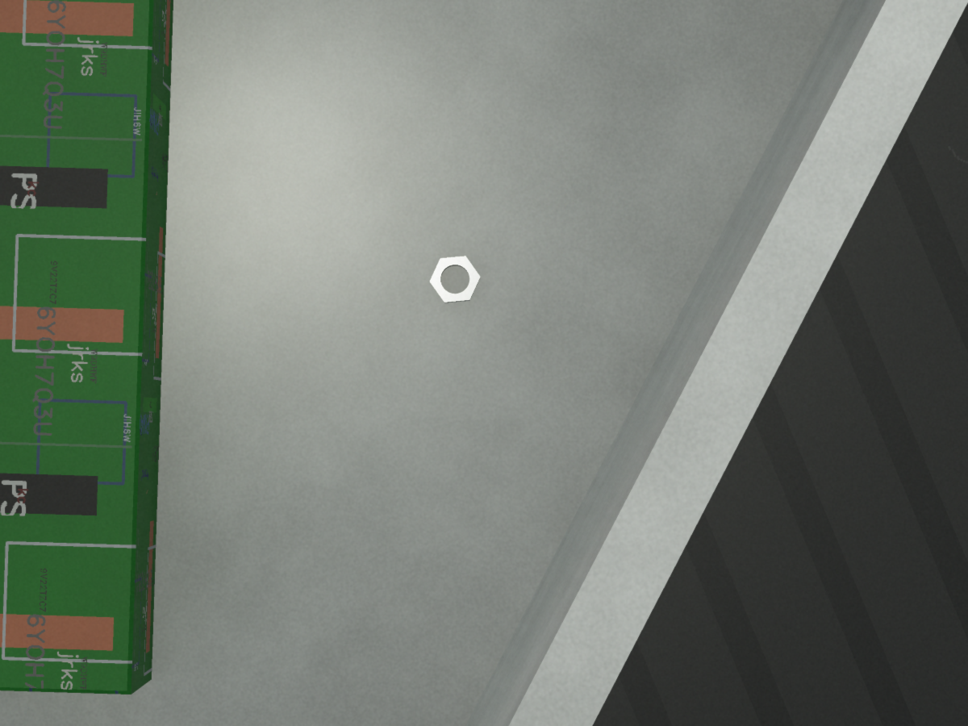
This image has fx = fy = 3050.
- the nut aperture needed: 11 mm
